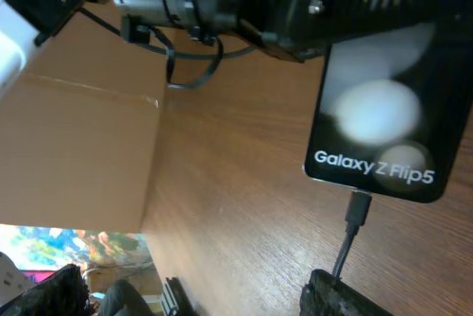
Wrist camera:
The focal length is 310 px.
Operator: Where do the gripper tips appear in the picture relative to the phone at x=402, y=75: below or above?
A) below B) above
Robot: A) below
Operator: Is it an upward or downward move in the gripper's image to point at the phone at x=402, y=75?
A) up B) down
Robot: A) up
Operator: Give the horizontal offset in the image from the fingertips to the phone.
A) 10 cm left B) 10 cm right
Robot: B) 10 cm right
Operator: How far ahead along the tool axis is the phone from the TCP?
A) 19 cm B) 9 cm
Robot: B) 9 cm
